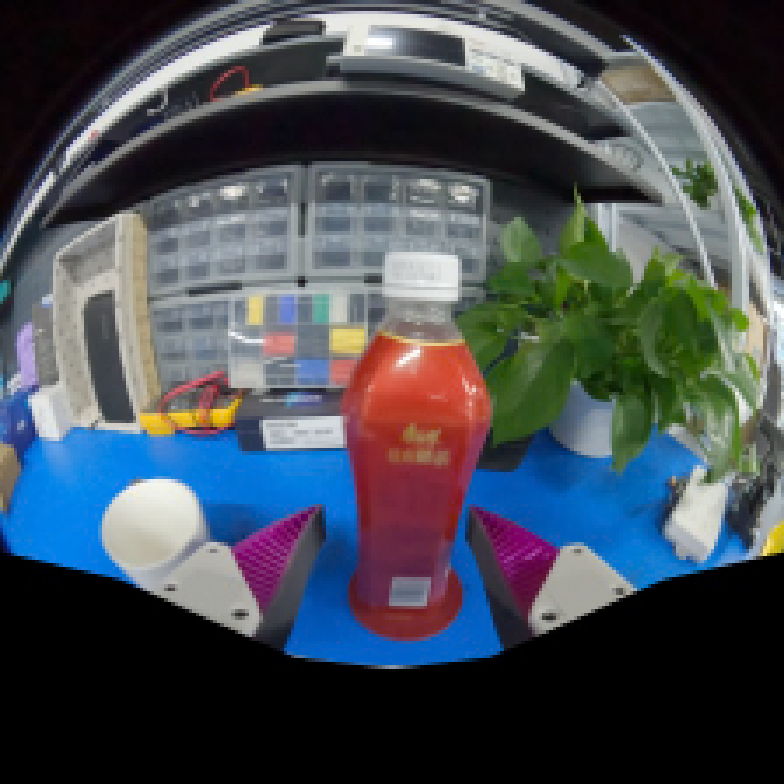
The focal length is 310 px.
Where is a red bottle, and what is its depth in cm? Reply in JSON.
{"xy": [418, 467], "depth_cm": 11.7}
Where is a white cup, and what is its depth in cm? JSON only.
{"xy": [152, 530], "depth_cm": 16.1}
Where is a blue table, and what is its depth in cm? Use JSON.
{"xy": [596, 509], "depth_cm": 26.3}
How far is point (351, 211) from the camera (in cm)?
38.2
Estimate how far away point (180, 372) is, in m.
0.43
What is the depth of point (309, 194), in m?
0.36
